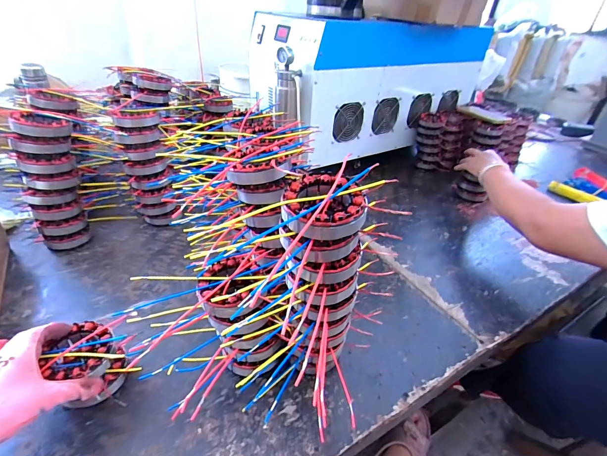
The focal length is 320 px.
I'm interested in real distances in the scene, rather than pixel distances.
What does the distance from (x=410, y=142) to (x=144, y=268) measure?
93.6cm

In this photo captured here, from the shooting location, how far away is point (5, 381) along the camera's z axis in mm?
327

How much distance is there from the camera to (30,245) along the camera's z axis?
654 millimetres

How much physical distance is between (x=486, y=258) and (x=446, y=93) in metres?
0.672

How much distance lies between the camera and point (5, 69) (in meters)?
1.550

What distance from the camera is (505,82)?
2218mm

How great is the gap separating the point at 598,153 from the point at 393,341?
1.316 metres

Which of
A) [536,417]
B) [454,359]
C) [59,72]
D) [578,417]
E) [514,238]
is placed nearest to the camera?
[454,359]

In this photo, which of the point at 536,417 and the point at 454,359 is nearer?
the point at 454,359

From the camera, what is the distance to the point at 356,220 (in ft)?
1.030

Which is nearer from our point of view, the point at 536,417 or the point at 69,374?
the point at 69,374

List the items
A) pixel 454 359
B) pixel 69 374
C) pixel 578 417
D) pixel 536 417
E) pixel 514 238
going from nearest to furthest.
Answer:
pixel 69 374, pixel 454 359, pixel 578 417, pixel 536 417, pixel 514 238

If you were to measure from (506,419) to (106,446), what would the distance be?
1.017 m

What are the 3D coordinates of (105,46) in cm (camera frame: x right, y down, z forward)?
(-111.2, -101.8, 180.6)

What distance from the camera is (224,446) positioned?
0.395 metres

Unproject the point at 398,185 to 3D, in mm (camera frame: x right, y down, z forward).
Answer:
(306, -136, 1036)

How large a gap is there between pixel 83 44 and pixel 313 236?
2.121 m

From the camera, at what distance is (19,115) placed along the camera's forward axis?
0.547m

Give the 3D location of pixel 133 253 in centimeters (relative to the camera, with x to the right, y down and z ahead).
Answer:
(-35.3, 5.2, 67.1)

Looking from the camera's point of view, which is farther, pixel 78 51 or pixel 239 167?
pixel 78 51

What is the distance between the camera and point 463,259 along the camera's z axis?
0.742m

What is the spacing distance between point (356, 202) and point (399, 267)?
0.405 metres

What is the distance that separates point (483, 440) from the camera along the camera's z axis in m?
0.910
